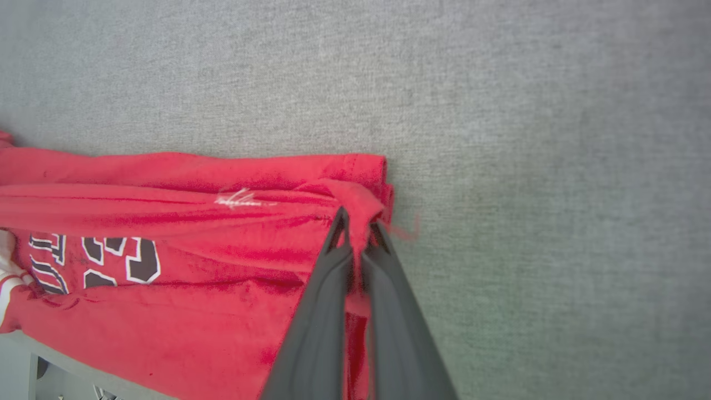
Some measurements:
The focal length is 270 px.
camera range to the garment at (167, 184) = 6 in
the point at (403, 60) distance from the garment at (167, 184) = 6 in
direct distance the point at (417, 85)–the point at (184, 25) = 6 in
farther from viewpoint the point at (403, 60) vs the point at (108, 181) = the point at (108, 181)
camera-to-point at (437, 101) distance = 5 in
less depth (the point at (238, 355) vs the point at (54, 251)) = the point at (238, 355)
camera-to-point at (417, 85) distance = 5 in
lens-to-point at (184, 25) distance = 7 in
